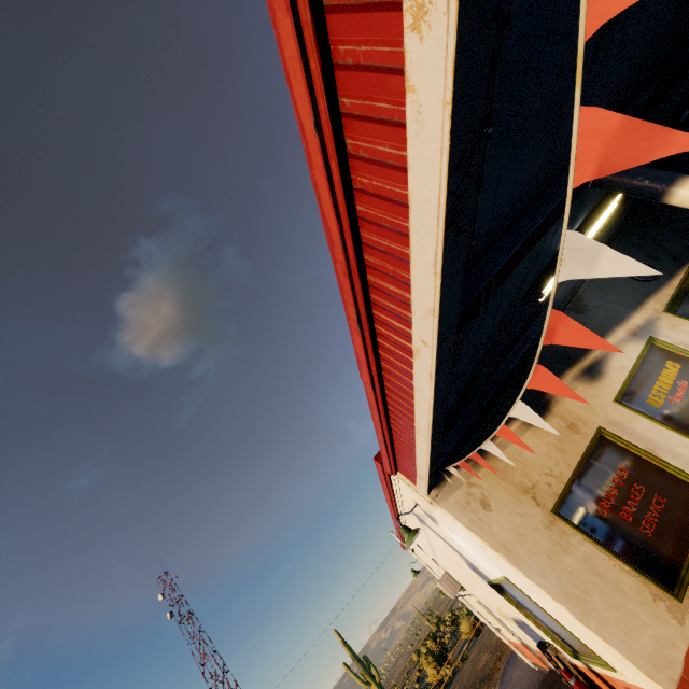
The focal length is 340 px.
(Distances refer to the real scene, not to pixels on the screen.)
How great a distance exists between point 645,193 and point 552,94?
1946 mm

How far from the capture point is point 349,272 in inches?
91.5

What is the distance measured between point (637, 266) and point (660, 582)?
5.34 m

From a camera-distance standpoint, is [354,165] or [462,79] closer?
[462,79]

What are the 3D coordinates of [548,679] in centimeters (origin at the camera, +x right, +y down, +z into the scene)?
(528, 868, 892)

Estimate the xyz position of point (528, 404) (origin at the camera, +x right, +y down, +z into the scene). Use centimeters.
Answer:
(326, 106, 612)

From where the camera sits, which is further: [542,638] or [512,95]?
[542,638]

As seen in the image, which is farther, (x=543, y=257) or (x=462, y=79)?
(x=543, y=257)

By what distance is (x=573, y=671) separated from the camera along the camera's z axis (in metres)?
6.27

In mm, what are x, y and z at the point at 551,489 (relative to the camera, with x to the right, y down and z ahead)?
(3168, 2213, 5266)

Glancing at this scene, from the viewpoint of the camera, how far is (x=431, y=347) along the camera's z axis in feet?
7.82

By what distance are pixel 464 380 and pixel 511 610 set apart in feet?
18.8

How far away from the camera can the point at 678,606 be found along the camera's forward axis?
14.0 ft

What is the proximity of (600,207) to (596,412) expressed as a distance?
3.49 m

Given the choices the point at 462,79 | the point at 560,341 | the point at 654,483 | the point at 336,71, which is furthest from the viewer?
the point at 654,483

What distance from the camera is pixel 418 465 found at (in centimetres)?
462

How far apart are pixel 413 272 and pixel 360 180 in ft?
1.89

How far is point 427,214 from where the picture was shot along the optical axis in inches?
63.6

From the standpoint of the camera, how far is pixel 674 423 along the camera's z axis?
18.3 ft

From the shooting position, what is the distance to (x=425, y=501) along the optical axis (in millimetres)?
5637

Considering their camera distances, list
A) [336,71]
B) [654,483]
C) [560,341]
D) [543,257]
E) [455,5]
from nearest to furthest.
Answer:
[455,5] < [336,71] < [560,341] < [543,257] < [654,483]

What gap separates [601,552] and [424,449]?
3.14 m

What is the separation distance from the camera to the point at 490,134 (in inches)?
81.2
